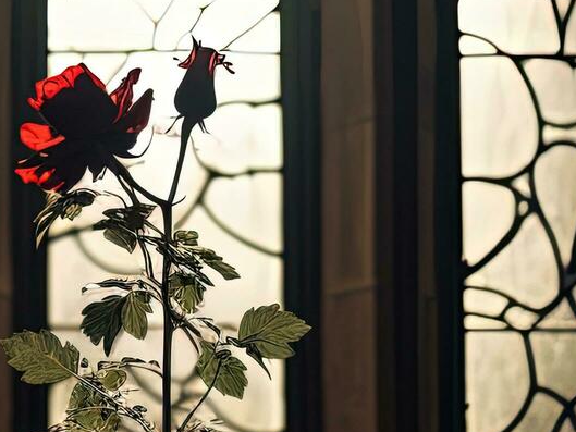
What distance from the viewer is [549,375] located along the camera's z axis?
10.2ft

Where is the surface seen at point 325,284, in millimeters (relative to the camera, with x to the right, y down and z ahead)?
(73, 137, 3000)

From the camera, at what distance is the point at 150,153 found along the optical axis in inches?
115

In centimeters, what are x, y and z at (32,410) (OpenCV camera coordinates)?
(-51, 39, 296)

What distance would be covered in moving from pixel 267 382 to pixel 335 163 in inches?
18.0

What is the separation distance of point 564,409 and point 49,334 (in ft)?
5.03

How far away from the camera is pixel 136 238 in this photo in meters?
1.84

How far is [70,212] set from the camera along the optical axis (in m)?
1.87

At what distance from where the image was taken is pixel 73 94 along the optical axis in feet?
5.89

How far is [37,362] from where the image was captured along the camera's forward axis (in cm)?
184

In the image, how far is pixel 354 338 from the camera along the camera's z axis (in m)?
2.88

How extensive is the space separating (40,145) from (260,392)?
4.38 feet

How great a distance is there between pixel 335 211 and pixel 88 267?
516 mm

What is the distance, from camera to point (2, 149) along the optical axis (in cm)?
295

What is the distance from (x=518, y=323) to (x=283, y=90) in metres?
0.68

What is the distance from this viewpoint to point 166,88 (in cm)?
304

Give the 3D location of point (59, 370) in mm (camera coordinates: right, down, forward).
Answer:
(-284, 192, 1845)

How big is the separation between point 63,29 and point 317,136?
0.57 meters
